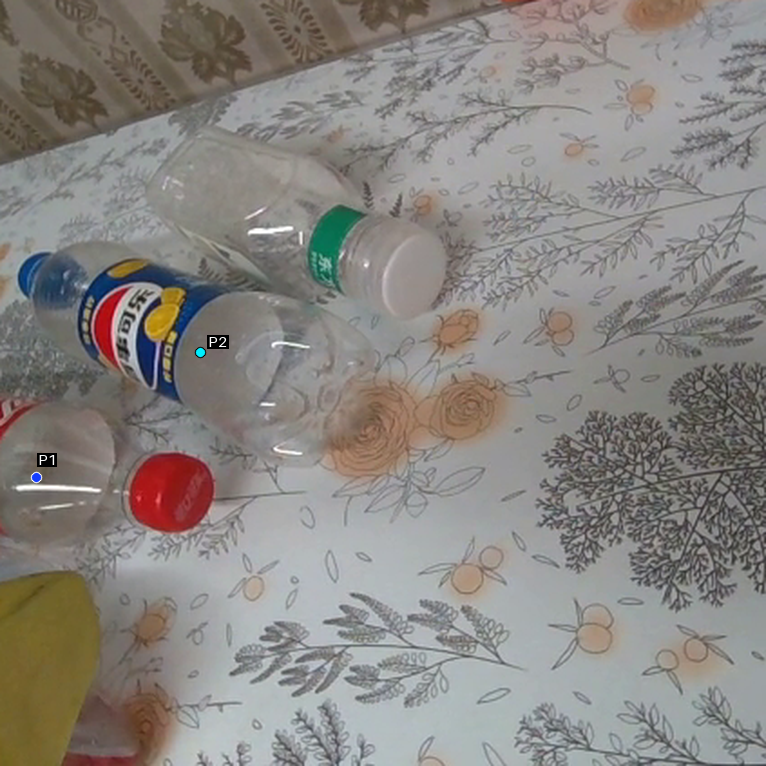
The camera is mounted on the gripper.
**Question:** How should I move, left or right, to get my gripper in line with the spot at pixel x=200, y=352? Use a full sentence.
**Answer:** Relative to the gripper, the spot at pixel x=200, y=352 is on the left.

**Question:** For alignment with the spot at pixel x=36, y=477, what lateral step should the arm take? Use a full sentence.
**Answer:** The lateral move that lines the hand up with the spot at pixel x=36, y=477 is 16.4 centimeters left.

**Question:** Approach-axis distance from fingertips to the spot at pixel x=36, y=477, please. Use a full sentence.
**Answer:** The remaining forward travel before the fingers are even with the spot at pixel x=36, y=477 is 16.6 centimeters.

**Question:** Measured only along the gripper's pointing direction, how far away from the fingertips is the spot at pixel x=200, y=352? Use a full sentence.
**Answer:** The forward offset of the spot at pixel x=200, y=352 from the gripper's fingertips along the approach axis is 17.5 centimeters.

